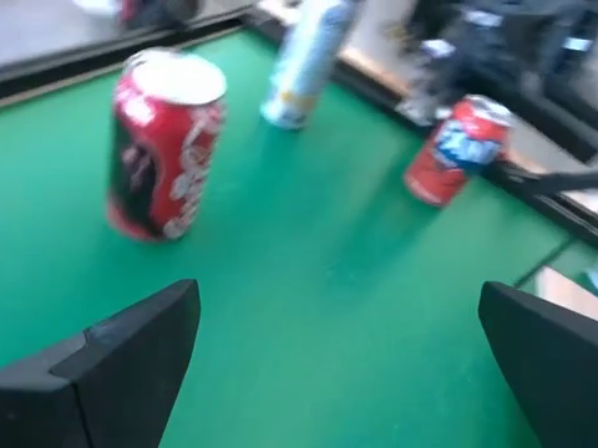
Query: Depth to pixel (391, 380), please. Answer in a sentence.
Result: Pixel (391, 380) has a depth from the camera of 30.6cm.
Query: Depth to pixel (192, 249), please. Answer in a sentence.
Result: Pixel (192, 249) has a depth from the camera of 31.8cm.
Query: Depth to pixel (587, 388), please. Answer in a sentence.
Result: Pixel (587, 388) has a depth from the camera of 7.1cm.
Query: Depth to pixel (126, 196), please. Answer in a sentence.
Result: Pixel (126, 196) has a depth from the camera of 26.9cm.
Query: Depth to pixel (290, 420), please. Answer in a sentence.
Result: Pixel (290, 420) has a depth from the camera of 25.7cm.
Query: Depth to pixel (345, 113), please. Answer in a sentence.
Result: Pixel (345, 113) has a depth from the camera of 56.9cm.
